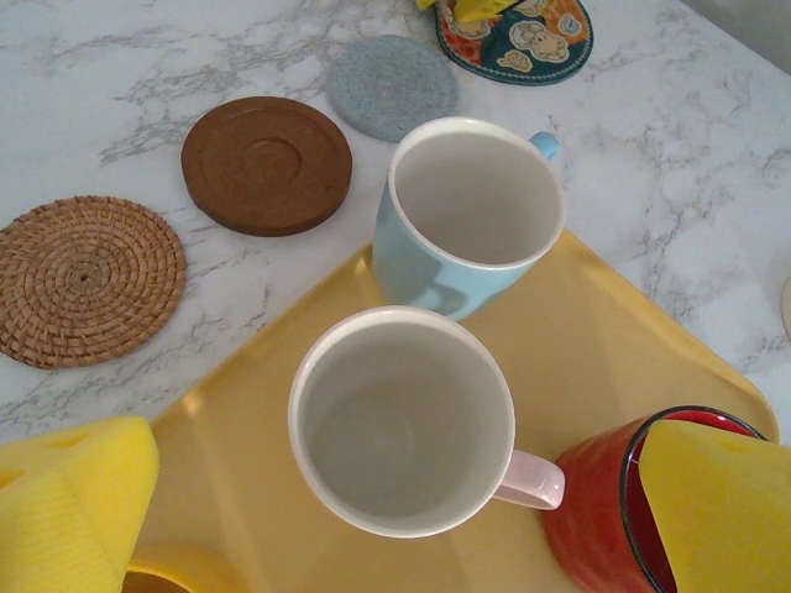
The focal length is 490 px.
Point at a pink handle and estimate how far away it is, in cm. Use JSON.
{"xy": [534, 482], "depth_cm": 18.3}
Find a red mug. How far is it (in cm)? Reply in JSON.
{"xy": [602, 536], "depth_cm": 20.0}
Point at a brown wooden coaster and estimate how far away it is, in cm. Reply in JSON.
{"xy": [265, 159], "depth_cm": 32.1}
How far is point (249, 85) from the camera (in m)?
0.354
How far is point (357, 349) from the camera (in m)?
0.199
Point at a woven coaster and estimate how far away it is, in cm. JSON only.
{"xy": [92, 266], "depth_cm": 27.3}
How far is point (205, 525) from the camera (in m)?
0.232
